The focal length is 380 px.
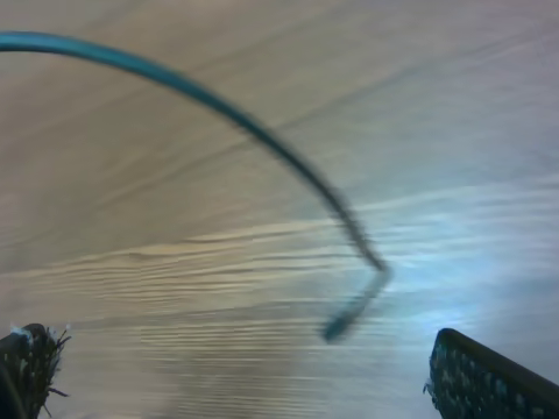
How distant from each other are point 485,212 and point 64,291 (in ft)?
1.420

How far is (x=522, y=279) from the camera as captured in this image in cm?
26.6

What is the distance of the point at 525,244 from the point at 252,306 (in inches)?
8.30

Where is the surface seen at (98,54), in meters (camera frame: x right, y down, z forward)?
(-0.265, -0.227, 0.530)

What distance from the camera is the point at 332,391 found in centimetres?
28.9

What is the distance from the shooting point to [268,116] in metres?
0.383

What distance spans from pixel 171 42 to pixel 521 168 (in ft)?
1.338

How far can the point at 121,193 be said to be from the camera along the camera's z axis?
0.431 m

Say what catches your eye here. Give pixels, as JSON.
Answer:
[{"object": "cord", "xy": [228, 111]}]

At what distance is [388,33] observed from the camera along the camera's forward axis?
0.358 metres

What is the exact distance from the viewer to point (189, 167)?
1.322ft

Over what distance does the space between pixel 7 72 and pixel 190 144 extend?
0.464 m

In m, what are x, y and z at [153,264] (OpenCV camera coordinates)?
(-0.132, 0.058, 0.385)

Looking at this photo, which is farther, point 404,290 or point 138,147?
point 138,147

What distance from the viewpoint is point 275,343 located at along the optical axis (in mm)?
315

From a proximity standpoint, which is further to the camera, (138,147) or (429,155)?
(138,147)

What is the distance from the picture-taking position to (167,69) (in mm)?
462

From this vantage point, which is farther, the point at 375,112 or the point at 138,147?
the point at 138,147
